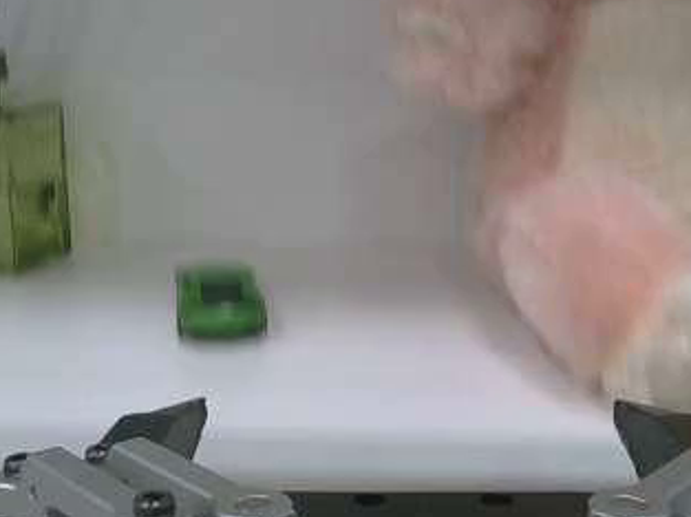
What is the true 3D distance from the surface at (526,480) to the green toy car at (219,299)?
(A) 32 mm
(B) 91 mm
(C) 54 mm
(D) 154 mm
D
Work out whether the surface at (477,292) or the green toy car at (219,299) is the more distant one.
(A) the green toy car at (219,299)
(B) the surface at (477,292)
B
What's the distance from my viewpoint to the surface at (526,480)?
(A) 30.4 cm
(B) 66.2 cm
A
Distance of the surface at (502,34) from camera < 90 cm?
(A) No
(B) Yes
B
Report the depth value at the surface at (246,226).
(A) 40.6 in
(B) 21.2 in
B
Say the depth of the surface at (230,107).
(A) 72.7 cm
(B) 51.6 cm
B
